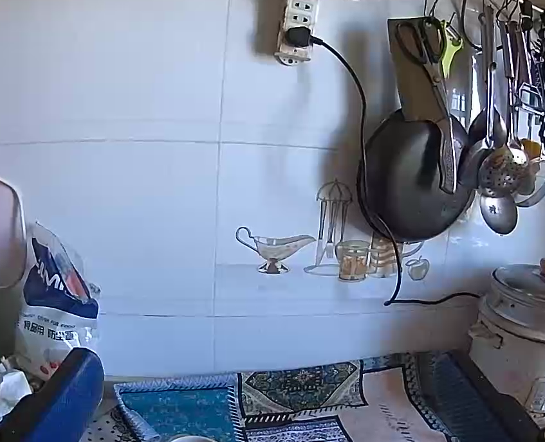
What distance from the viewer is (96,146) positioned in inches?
22.81

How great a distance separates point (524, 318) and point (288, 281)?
1.398 feet

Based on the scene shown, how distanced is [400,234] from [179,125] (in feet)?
1.317

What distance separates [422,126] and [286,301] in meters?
0.375

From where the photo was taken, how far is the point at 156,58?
57.1cm

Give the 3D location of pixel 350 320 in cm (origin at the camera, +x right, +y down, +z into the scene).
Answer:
(14.6, 18.5, 71.5)

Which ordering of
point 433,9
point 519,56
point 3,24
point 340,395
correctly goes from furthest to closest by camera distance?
point 340,395 → point 433,9 → point 519,56 → point 3,24

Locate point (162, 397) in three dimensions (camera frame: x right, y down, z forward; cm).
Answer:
(-20.1, 32.0, 65.0)

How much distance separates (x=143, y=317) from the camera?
643mm

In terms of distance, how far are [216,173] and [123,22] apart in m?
0.298

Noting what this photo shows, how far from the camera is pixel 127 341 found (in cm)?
64.5

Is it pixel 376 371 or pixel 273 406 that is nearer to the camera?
pixel 273 406

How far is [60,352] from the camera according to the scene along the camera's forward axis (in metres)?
0.501

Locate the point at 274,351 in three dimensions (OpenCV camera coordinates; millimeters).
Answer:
(4, 238, 699)

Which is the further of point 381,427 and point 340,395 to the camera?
point 340,395

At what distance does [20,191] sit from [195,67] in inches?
14.04

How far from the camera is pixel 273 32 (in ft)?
1.950

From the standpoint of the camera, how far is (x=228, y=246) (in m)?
0.648

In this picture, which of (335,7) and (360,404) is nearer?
(335,7)

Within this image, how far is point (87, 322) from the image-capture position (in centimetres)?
52.1

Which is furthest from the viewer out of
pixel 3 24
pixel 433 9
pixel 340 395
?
pixel 340 395

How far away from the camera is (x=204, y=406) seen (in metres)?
0.661

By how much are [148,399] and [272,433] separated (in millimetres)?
233
